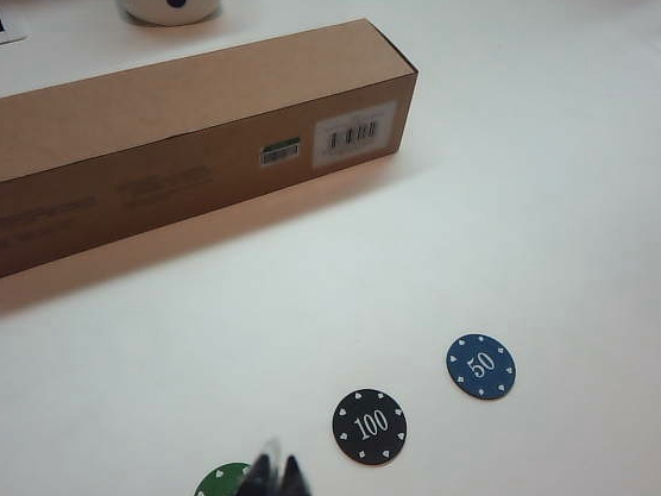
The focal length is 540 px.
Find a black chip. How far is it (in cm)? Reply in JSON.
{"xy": [369, 420], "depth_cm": 28.0}
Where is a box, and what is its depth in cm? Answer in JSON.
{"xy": [57, 171], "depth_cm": 27.4}
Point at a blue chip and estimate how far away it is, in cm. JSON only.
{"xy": [479, 364], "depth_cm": 30.5}
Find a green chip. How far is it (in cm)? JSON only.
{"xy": [215, 491], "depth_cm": 25.4}
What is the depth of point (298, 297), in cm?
31.9
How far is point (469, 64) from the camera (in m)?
0.47
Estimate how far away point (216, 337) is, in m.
0.30
